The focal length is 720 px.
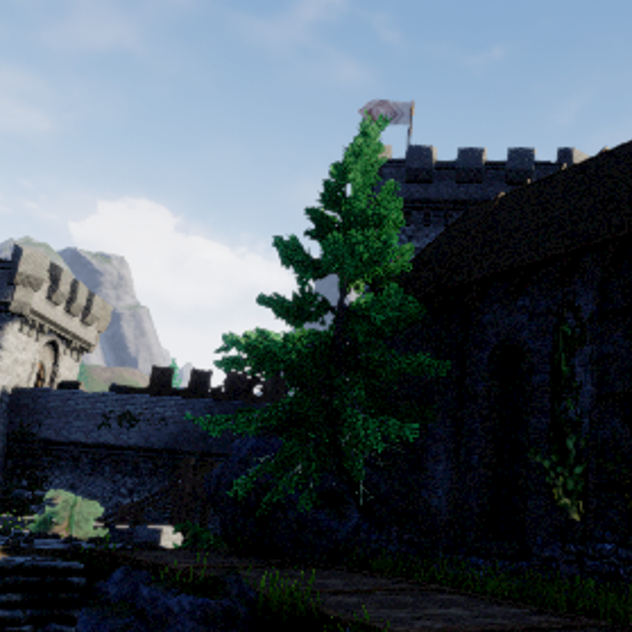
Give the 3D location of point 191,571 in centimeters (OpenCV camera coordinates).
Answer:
(-156, 344, 1042)

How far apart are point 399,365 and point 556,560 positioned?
467 centimetres

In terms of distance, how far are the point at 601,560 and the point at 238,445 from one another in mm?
8993

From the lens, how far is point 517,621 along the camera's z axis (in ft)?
25.6

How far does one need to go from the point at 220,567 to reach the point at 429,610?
439 cm

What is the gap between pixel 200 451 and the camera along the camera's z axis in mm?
37988

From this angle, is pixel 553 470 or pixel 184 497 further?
pixel 184 497

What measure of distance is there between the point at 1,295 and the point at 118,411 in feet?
26.6

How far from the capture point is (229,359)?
15.7 m

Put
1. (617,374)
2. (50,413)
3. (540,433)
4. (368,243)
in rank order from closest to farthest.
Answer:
(617,374) < (540,433) < (368,243) < (50,413)

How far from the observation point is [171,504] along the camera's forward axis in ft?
125

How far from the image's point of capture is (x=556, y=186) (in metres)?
15.9

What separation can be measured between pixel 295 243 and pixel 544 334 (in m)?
5.45

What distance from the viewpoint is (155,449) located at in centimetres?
3857

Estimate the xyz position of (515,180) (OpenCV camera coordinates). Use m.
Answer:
(9.81, -6.68, 34.23)

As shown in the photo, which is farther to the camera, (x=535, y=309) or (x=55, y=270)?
(x=55, y=270)

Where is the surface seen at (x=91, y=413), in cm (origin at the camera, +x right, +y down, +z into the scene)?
(-1075, 485, 3982)

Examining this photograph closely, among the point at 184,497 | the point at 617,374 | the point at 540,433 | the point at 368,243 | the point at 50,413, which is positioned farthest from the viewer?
the point at 50,413

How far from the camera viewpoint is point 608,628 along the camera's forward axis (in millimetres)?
7605

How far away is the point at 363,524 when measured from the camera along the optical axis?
1515 centimetres

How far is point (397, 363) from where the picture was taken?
14.3 metres

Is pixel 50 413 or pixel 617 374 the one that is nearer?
pixel 617 374

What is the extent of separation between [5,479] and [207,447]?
10.3 meters
